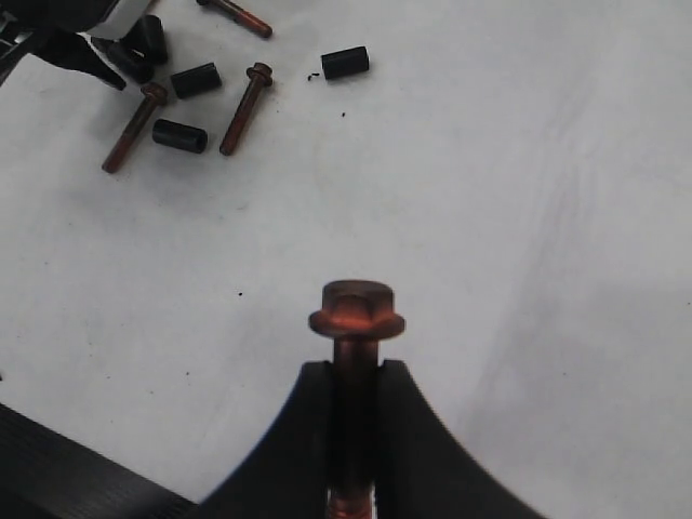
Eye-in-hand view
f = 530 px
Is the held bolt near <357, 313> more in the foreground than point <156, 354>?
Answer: yes
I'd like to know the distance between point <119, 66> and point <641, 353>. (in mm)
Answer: approximately 415 mm
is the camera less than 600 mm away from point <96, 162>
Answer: yes
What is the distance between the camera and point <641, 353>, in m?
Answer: approximately 0.328 m
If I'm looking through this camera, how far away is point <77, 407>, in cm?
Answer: approximately 33.3 cm
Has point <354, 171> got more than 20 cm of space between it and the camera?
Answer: yes
